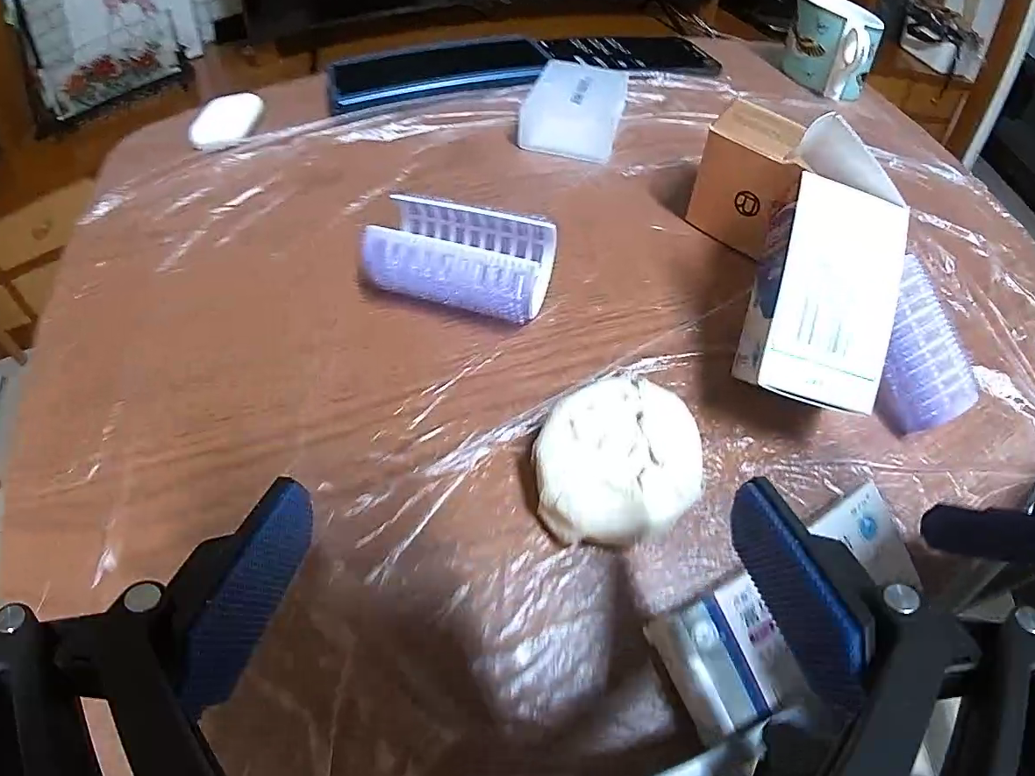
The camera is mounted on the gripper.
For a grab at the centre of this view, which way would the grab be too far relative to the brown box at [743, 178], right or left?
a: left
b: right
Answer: a
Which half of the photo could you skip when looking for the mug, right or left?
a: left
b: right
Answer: a
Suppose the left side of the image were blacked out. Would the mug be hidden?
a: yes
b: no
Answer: b
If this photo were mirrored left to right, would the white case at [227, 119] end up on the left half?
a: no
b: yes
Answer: a
